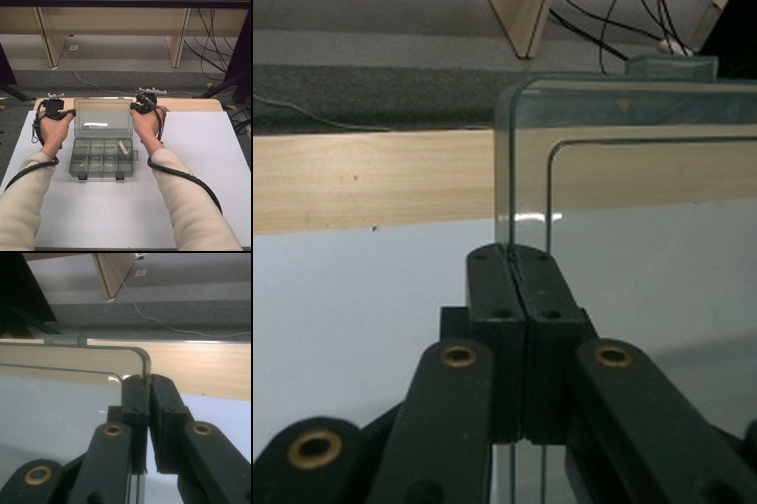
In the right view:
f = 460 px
measured distance the surface at (609, 471) to the surface at (273, 236) ... 0.20 metres
depth of the surface at (489, 112) ... 1.43 metres
distance from the surface at (668, 267) to the surface at (489, 112) ... 1.32 metres
the surface at (432, 330) → the surface at (339, 313) length ... 0.04 metres
